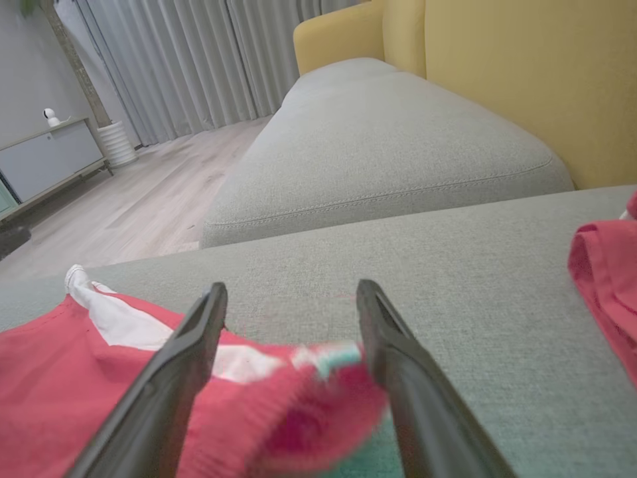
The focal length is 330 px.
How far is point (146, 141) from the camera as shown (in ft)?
12.005

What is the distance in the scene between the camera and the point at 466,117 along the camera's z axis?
60.8cm

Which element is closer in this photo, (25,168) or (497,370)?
(497,370)

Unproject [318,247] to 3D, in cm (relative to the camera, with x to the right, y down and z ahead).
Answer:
(-0.1, 0.8, 28.9)

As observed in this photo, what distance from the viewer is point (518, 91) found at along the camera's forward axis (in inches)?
24.58

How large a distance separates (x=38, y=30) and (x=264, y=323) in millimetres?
3664

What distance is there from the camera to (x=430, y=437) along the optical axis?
0.060m

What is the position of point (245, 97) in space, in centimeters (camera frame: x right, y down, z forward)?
(-75.4, -145.8, 342.5)

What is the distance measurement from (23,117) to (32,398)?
119.55 inches

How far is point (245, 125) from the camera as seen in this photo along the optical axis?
3305 mm

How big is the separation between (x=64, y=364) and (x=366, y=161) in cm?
44.3

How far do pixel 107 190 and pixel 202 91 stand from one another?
1.659 meters

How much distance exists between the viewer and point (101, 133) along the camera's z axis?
276.6 cm

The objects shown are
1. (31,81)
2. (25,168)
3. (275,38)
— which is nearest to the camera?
(25,168)

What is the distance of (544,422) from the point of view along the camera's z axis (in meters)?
0.130

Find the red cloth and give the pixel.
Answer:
(293, 398)

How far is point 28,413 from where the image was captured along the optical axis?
0.147 metres

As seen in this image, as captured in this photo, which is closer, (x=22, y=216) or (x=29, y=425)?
(x=29, y=425)
